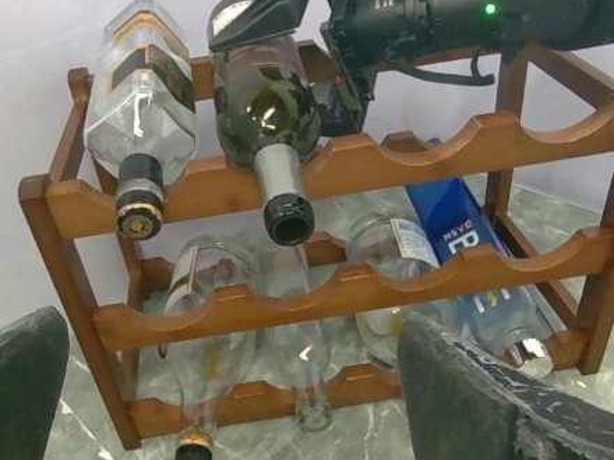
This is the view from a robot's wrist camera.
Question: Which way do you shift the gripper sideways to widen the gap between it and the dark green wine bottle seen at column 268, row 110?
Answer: Left.

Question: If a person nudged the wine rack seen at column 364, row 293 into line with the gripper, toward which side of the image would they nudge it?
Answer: Left.

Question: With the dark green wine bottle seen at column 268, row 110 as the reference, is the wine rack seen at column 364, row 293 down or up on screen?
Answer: Down.

